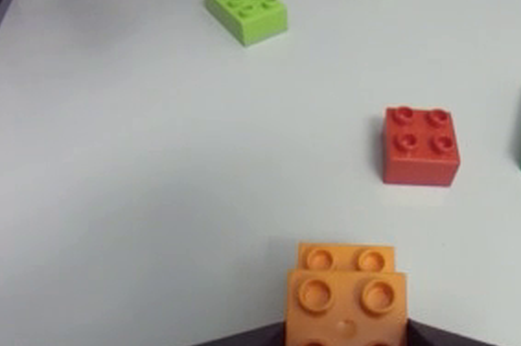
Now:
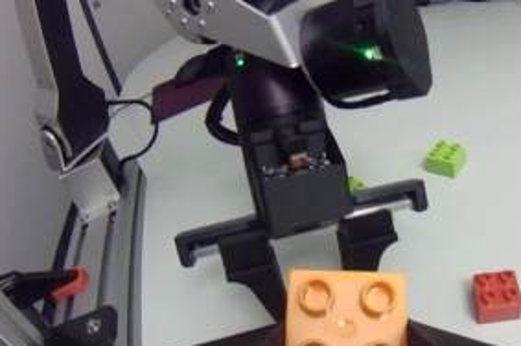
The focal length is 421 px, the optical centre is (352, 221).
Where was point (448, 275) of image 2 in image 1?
[354, 112]
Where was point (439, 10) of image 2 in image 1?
out of view
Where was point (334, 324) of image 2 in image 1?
moved
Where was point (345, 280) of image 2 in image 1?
moved
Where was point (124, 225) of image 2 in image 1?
out of view
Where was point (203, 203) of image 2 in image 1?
[60, 13]
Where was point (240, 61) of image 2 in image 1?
out of view
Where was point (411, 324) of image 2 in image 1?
on the gripper
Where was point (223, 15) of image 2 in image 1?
out of view
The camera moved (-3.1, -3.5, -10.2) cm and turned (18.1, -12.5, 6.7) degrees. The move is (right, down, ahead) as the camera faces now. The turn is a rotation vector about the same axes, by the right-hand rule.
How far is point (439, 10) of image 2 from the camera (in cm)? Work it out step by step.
Same point in image 1: out of view, so can't triangulate
Estimated depth ≈ 90.5 cm
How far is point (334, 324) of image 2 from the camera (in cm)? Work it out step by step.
Same point in image 1: it moved, so can't triangulate
Estimated depth ≈ 10.9 cm
